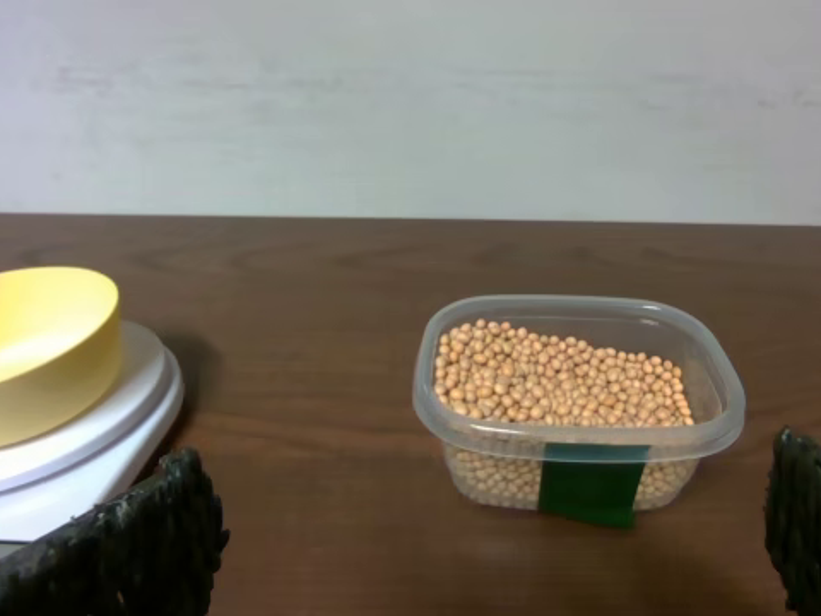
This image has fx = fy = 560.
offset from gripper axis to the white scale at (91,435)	20.1 centimetres to the left, 10.8 centimetres down
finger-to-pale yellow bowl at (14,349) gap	36.0 centimetres
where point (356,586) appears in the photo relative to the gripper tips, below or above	below
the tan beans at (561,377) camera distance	30.8 centimetres
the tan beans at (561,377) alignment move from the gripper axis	4.5 centimetres to the right, 9.3 centimetres down
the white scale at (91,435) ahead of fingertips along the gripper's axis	15.7 centimetres
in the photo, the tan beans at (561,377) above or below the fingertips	above
